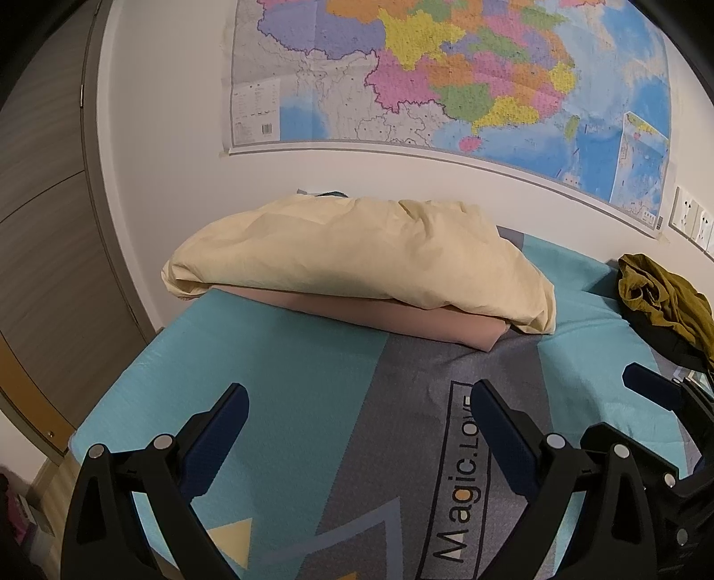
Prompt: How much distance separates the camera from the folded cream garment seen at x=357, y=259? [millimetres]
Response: 257 mm, roughly.

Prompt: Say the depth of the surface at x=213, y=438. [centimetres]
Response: I'd estimate 7.6 cm.

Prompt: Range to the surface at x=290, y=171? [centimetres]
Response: Estimated at 48.7 cm.

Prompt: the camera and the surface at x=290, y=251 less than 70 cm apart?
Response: yes

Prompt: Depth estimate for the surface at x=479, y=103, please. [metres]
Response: 0.304 m, roughly.

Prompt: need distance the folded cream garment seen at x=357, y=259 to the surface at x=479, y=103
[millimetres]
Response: That's roughly 332 mm.

